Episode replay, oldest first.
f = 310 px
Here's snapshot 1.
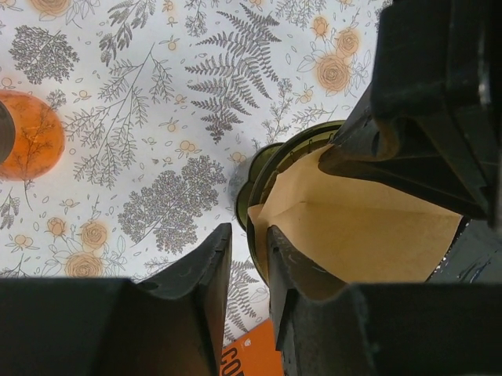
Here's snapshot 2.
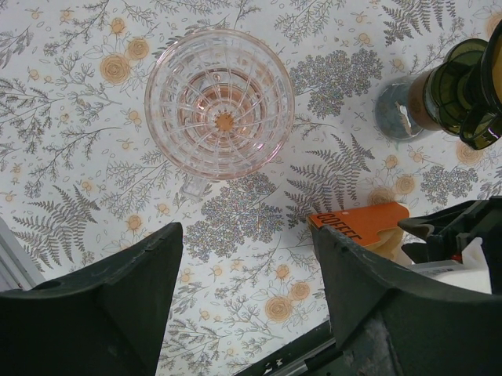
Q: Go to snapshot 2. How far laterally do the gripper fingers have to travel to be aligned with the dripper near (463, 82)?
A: right by 20.0 cm
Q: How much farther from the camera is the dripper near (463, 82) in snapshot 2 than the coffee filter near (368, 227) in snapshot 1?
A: 11.3 cm
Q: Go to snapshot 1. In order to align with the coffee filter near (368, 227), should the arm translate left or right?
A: right
